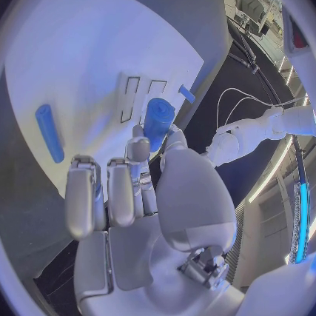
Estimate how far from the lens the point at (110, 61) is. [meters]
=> 0.077 meters.
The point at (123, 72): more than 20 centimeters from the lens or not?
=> No.
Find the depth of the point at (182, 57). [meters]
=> 0.162 meters.
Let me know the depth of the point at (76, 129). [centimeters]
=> 9.1 centimeters.
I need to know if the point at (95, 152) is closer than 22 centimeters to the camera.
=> Yes.
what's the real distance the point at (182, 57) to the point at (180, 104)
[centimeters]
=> 16.9 centimeters.
